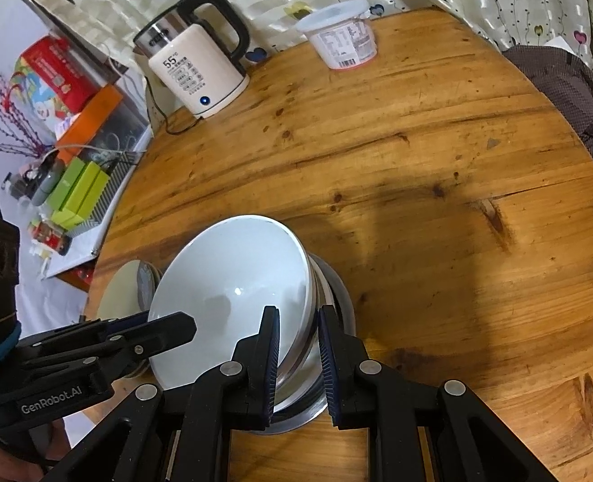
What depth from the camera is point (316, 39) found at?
319 millimetres

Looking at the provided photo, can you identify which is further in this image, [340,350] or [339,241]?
[339,241]

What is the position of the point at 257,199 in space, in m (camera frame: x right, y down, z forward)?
(-0.043, -0.045, 0.299)

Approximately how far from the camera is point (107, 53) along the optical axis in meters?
0.430

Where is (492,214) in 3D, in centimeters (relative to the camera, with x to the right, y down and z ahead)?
(14.6, -2.0, 16.9)

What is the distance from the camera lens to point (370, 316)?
0.183m

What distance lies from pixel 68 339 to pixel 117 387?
21.1cm

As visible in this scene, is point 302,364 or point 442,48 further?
point 442,48

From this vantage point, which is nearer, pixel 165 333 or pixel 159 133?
pixel 165 333

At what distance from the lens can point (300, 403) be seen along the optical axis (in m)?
0.134

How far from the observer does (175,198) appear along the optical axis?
399mm

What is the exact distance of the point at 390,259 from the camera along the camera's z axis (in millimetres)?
196

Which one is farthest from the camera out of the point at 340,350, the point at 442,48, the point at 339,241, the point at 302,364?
the point at 442,48

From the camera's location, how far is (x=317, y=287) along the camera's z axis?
5.11 inches

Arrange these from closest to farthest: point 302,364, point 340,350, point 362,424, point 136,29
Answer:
1. point 362,424
2. point 340,350
3. point 302,364
4. point 136,29

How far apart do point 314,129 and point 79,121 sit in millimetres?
680

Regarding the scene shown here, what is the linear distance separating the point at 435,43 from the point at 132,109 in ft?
2.801

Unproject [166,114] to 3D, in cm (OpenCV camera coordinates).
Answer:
(-37.3, -36.4, 67.8)

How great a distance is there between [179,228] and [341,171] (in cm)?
22.6

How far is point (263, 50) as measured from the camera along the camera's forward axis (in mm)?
524

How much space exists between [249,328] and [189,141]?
438mm

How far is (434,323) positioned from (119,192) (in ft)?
2.421

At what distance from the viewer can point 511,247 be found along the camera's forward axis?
0.152 m
